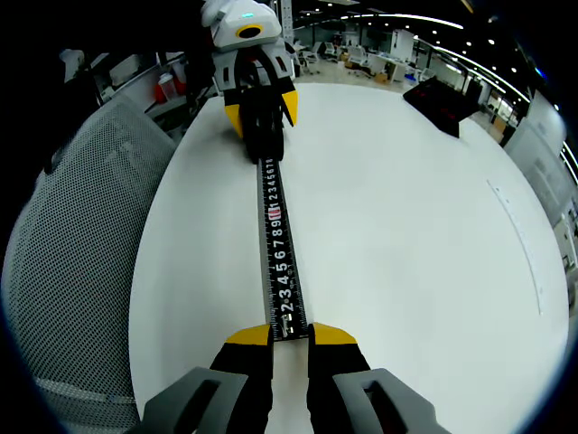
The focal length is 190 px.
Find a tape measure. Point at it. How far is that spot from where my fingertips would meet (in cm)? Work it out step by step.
Where the fingertips would meet: pixel (296, 317), depth ≈ 12.5 cm
Tape measure: pixel (287, 320), depth ≈ 11.7 cm
Ahead = object depth − fingertip depth = 11.7 − 12.5 = -0.8 cm
Right of the fingertips ≈ -0.6 cm
Down from the fingertips ≈ -0.2 cm
Straight-line distance = √(ahead² + right² + down²) = √((-0.8)² + (-0.6)² + (-0.2)²) = 1.0 cm
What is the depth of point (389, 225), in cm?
16.4
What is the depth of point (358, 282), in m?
0.139
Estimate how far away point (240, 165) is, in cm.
21.4
